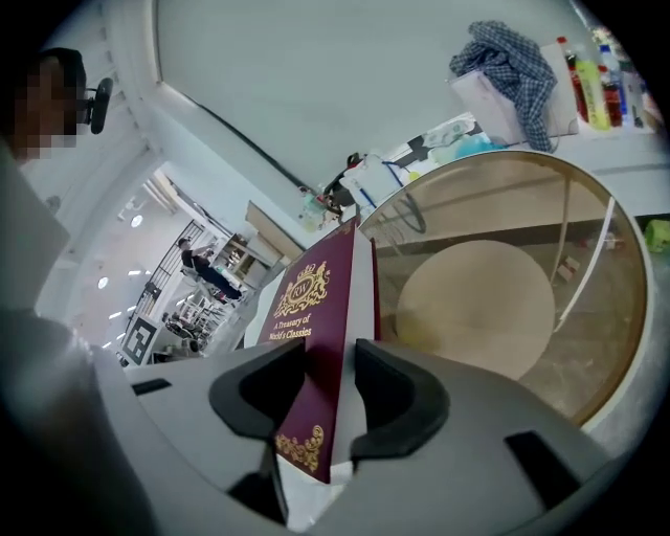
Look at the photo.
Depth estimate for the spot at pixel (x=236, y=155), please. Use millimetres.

1007 millimetres

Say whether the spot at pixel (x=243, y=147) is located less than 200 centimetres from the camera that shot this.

yes

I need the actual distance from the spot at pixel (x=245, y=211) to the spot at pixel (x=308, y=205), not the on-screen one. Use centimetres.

102.5 centimetres

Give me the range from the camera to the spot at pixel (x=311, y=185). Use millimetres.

1178 millimetres

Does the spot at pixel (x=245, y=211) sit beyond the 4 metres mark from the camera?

no

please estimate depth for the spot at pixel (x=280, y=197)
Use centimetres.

119.0 centimetres

